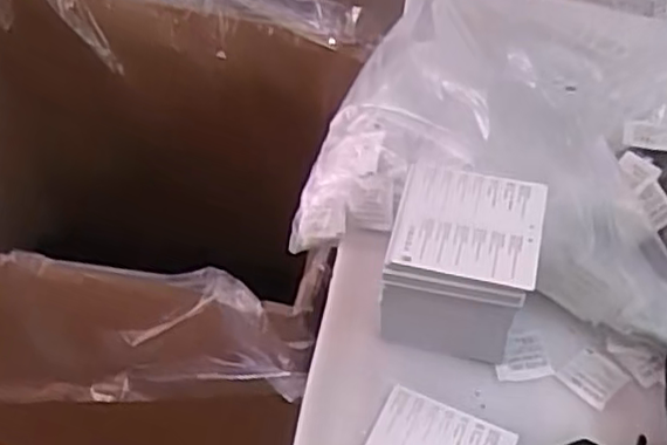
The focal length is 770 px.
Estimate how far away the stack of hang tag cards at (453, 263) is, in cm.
54.4
